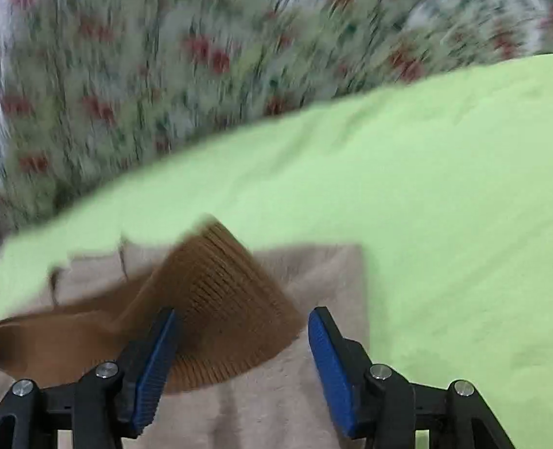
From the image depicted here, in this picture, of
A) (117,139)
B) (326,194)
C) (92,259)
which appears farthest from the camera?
(117,139)

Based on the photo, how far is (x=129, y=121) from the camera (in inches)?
11.72

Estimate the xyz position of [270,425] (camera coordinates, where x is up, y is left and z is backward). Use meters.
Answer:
(-0.110, 0.000, -0.137)

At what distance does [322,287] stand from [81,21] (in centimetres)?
32.3

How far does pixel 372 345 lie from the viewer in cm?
15.0

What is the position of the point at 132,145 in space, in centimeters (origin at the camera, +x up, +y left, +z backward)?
(9.8, 17.1, -32.3)

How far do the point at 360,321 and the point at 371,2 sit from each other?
28.1 centimetres

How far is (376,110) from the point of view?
255 millimetres

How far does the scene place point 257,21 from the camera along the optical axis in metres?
0.229

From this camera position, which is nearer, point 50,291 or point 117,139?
point 50,291

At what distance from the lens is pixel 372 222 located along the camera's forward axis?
195 mm

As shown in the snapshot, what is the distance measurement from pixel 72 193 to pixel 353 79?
413mm

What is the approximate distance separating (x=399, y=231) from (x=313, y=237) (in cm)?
6.0

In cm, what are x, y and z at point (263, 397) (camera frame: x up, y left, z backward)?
(-9.8, 0.5, -14.9)

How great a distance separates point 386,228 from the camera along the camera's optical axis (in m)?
0.189

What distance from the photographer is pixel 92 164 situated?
33.4cm

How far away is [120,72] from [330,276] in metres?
0.282

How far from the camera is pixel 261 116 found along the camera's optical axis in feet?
1.001

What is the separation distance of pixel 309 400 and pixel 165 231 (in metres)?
0.194

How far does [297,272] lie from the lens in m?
0.179

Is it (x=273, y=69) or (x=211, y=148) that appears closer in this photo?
(x=273, y=69)

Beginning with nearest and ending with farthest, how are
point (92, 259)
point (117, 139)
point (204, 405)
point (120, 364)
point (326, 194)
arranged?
point (120, 364) < point (204, 405) < point (326, 194) < point (92, 259) < point (117, 139)

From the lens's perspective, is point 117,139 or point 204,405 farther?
point 117,139
